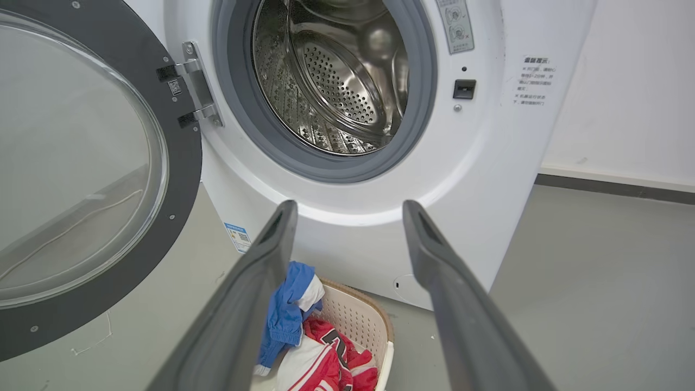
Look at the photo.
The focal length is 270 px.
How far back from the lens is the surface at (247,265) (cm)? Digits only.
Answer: 8.0
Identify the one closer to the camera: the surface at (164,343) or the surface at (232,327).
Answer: surface at (232,327)
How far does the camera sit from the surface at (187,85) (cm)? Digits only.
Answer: 43.9
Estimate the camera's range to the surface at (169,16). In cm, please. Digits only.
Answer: 39.2
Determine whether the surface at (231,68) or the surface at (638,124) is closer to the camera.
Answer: surface at (231,68)
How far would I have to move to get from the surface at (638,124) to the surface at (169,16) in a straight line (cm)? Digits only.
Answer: 114.3
